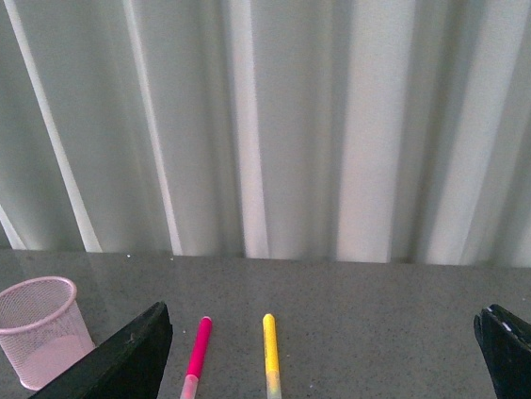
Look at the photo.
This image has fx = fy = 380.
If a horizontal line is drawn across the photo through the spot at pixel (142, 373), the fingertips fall above it.
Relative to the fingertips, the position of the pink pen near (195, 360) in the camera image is lower.
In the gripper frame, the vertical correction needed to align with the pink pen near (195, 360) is 28.6cm down.
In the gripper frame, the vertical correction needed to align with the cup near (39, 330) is 20.5cm down.
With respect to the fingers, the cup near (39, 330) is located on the left.
